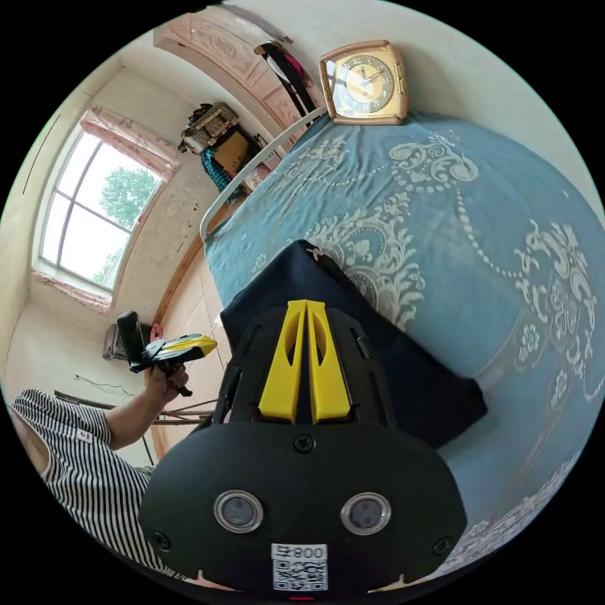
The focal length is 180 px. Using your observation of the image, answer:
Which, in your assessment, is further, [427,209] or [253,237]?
[253,237]

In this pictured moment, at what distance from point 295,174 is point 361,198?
341 mm

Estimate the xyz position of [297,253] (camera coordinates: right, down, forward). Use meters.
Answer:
(-0.013, -0.105, 0.331)

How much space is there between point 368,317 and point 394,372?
85 mm

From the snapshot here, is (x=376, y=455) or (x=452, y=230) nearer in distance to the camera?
(x=376, y=455)

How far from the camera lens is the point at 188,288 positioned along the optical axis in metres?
2.362

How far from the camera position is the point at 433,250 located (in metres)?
0.244

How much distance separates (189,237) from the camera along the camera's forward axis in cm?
250.2

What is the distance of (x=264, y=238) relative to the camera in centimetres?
50.4

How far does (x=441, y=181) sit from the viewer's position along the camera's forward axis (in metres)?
0.252

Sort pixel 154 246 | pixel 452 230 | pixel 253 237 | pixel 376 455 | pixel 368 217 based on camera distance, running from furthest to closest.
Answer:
pixel 154 246 > pixel 253 237 > pixel 368 217 > pixel 452 230 > pixel 376 455

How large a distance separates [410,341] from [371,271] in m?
0.143

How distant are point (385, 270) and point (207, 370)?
178.3 centimetres

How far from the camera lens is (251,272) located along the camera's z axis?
48.4 cm

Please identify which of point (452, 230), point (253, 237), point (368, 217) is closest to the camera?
point (452, 230)

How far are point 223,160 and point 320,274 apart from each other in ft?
7.245

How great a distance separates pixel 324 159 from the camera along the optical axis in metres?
0.482

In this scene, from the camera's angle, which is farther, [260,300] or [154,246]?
[154,246]

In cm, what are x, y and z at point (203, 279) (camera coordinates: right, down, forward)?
(-135.7, -38.4, 212.2)

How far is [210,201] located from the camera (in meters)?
2.313

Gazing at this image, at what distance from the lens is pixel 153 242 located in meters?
2.136

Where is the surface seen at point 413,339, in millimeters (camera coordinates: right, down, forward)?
(161, 47, 232)

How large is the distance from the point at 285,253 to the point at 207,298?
6.179 feet
